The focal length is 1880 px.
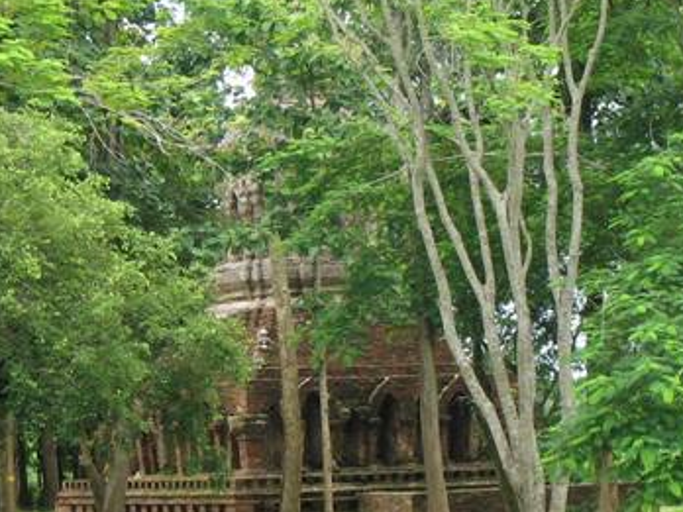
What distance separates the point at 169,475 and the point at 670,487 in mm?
26172

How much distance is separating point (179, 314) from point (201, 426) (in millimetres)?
2900

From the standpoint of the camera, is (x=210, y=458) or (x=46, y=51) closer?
(x=46, y=51)

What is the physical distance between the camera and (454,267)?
24891 mm

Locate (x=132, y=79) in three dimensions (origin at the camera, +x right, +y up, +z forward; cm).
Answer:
(-223, 189, 2007)

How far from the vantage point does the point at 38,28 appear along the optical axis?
16.2m

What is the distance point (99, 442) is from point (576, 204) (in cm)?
1417

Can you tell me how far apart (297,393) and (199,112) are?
32.8ft

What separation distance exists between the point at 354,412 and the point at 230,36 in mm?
18125

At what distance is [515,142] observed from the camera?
61.8 feet

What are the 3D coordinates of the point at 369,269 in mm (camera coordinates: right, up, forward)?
(367, -176, 24247)

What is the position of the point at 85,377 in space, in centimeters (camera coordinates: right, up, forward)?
(-331, -157, 2436)

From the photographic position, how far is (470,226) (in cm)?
2341

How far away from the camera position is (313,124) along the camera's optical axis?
2498cm

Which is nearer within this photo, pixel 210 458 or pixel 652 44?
pixel 652 44

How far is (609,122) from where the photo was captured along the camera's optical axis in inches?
970

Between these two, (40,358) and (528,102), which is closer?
(528,102)

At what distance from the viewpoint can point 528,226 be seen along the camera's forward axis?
23.0 m

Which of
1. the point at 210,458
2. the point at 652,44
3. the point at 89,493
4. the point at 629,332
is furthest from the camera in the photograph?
the point at 89,493

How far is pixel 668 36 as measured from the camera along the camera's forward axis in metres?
22.7

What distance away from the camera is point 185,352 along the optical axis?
2797cm

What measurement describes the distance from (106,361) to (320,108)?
5.46 meters

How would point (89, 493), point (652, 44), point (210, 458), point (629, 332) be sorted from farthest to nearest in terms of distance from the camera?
1. point (89, 493)
2. point (210, 458)
3. point (652, 44)
4. point (629, 332)
